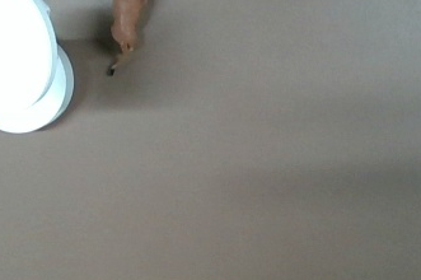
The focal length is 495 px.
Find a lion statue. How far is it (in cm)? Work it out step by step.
Location: (129, 14)
Edge pixels: (112, 12), (142, 13)
Span in the image = sqrt((142 - 112)^2 + (13 - 12)^2) = 30 px
Actual span: about 3.3 cm
Depth = focal length * actual span / span in the image = 495 * 3.3 / 30 = 54.5 cm
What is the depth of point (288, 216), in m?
0.595
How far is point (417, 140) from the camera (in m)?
0.568
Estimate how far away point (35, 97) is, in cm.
37.9
